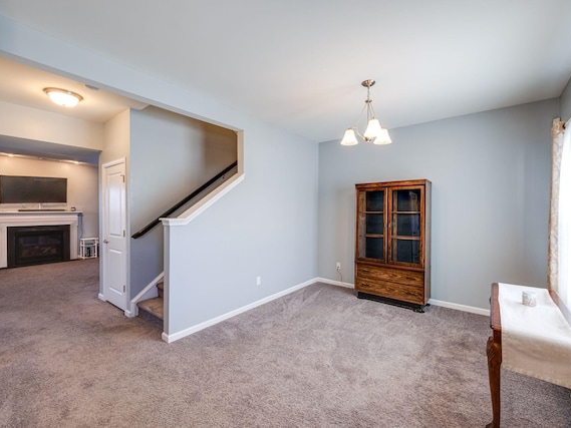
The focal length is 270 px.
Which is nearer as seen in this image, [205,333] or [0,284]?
[205,333]

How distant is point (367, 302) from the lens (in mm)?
3849

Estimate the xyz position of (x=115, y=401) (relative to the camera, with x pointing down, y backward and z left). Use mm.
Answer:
(1288, -1868, 1164)

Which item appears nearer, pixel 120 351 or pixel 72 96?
pixel 120 351

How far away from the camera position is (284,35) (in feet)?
6.25

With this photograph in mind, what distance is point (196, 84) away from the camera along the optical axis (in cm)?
269

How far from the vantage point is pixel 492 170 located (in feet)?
10.9

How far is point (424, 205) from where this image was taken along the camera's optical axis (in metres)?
3.49

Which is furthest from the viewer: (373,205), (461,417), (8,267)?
(8,267)

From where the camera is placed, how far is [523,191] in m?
3.13

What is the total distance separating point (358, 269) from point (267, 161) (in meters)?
2.06

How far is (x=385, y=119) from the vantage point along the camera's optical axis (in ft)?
12.1

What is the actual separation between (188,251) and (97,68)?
178 centimetres

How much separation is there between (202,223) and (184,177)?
4.14ft

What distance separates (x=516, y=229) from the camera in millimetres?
3183

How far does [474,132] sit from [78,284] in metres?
6.57

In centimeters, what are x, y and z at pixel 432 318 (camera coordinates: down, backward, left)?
(126, -327, -178)

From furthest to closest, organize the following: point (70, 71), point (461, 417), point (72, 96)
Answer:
1. point (72, 96)
2. point (70, 71)
3. point (461, 417)

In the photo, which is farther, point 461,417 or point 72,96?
point 72,96

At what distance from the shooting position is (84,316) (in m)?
3.32

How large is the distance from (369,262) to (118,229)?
349cm

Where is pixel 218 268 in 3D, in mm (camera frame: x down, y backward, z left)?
(639, -3204, 792)

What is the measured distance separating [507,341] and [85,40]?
3.35m
